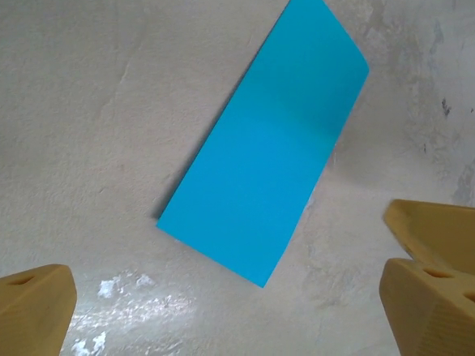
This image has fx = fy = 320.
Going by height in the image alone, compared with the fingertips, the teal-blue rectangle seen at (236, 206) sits higher.
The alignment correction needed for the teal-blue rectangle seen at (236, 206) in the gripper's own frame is 0.01 meters to the right and 0.04 meters down.
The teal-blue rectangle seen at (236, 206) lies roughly 0.11 meters from the fingertips.
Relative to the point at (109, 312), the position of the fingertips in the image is higher.
